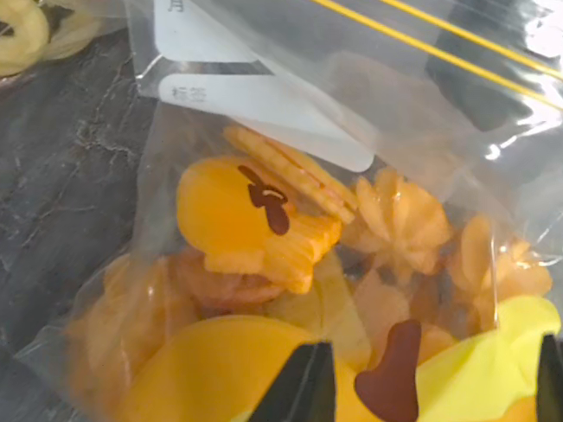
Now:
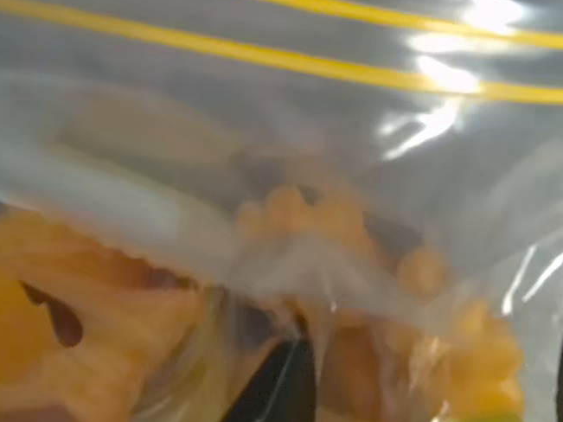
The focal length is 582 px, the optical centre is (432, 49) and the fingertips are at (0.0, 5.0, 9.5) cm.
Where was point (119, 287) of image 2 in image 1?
[312, 194]
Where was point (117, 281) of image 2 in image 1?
[309, 190]
